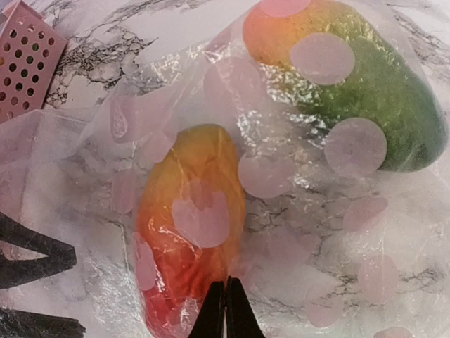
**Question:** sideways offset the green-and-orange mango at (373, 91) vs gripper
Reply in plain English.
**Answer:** 5.8 cm right or so.

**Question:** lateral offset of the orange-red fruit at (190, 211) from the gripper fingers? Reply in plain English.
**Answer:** About 1.3 cm left.

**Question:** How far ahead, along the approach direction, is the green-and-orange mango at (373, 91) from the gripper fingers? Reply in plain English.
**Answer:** Still 2.3 cm.

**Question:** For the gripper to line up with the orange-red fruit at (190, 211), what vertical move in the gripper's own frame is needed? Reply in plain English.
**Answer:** 3.3 cm up in the wrist view.

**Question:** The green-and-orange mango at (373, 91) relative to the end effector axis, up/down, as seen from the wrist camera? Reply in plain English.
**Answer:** The green-and-orange mango at (373, 91) is 7.9 cm up.

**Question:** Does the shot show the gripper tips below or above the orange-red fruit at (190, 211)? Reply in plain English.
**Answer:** In the shot, the gripper tips are below the orange-red fruit at (190, 211).

